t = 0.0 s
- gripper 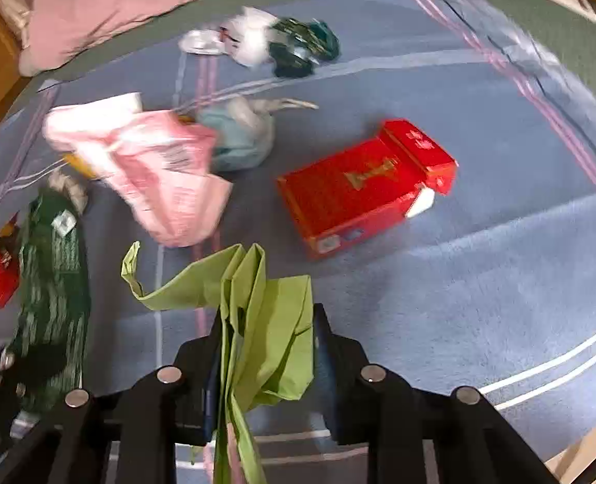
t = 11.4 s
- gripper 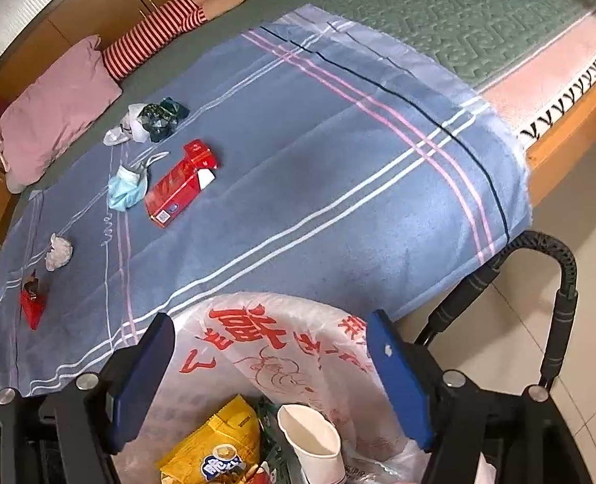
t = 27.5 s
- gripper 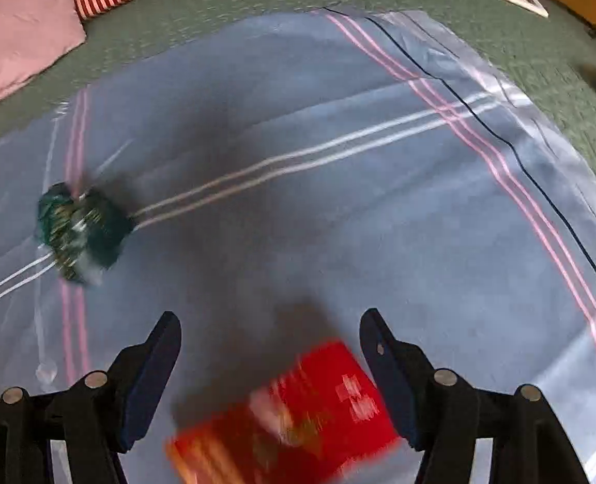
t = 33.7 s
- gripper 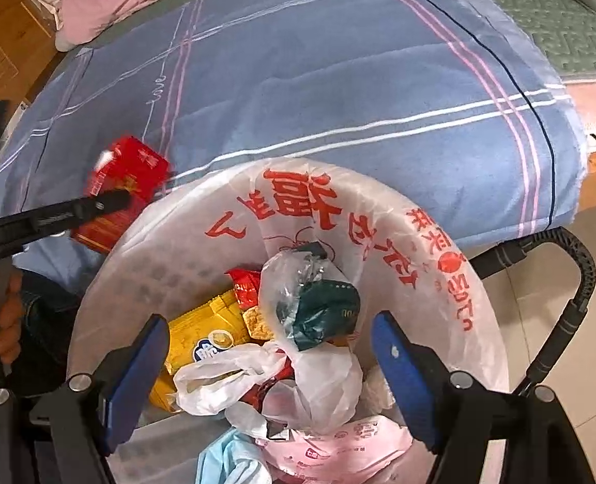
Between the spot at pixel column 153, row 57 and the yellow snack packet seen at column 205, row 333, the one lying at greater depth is the spot at pixel column 153, row 57.
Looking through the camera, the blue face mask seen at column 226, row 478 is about 0.19 m away.
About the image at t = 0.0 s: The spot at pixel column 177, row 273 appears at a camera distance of 0.20 m.
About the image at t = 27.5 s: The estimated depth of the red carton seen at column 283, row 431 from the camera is 0.12 m.
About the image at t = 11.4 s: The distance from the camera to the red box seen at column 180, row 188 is 0.33 m.
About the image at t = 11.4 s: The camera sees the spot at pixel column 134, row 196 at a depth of 0.38 m.
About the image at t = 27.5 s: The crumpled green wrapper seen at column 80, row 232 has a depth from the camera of 0.16 m.
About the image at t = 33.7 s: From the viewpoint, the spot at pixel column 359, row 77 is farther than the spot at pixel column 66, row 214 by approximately 0.10 m.
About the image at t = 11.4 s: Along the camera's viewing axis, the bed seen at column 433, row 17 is 0.37 m out.
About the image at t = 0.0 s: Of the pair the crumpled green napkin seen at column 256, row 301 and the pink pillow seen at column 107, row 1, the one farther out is the pink pillow.
